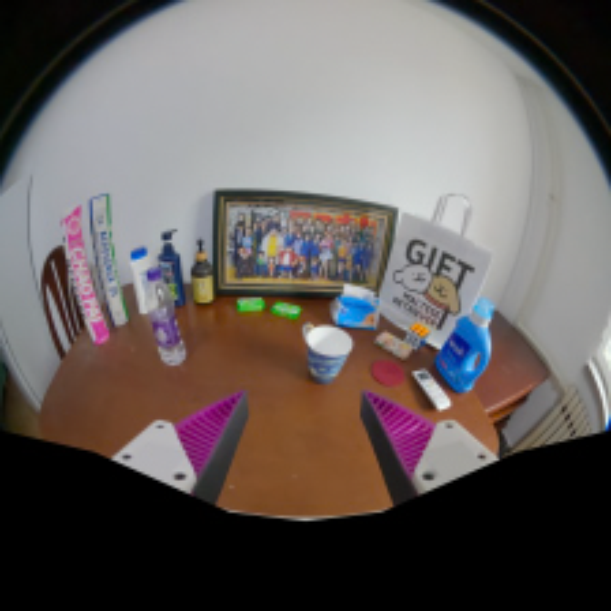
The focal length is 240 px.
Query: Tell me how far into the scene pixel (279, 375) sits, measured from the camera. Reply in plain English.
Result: Pixel (279, 375) is at a depth of 52.2 centimeters.
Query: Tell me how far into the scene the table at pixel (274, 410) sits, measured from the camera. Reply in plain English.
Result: The table at pixel (274, 410) is at a depth of 44.0 centimeters.
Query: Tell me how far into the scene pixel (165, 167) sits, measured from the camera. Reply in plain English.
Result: Pixel (165, 167) is at a depth of 58.6 centimeters.
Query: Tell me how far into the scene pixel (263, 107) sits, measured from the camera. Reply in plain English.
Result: Pixel (263, 107) is at a depth of 54.6 centimeters.
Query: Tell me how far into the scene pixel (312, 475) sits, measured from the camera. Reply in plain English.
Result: Pixel (312, 475) is at a depth of 32.9 centimeters.
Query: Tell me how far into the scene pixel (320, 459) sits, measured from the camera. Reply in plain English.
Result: Pixel (320, 459) is at a depth of 35.8 centimeters.
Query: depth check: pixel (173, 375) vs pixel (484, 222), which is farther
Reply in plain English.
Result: When pixel (173, 375) and pixel (484, 222) are compared by camera distance, the farther is pixel (484, 222).
